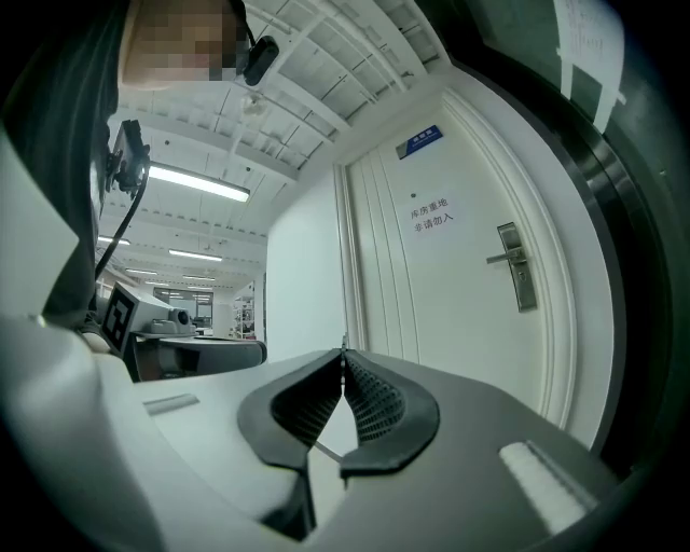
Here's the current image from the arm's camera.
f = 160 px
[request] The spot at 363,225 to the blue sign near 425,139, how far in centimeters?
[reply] Approximately 68.8 cm
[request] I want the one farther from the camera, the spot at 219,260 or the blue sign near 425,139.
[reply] The spot at 219,260
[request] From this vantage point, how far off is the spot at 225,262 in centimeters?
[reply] Approximately 369.0 cm
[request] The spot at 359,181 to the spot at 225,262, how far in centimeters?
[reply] Approximately 413.8 cm
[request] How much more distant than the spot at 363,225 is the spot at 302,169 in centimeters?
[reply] Approximately 73.5 cm
